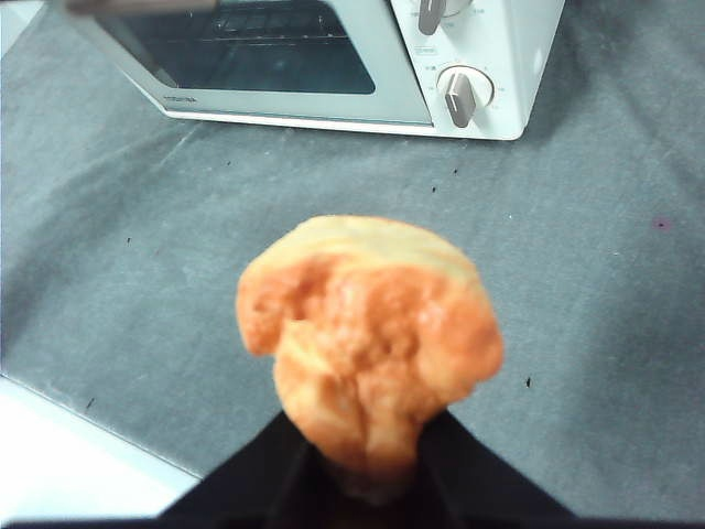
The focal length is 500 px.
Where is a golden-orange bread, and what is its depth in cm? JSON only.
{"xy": [369, 332], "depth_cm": 8.1}
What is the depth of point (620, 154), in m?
0.350
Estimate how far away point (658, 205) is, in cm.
32.5
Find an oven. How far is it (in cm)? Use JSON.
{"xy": [485, 56], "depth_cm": 29.4}
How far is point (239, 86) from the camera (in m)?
0.445
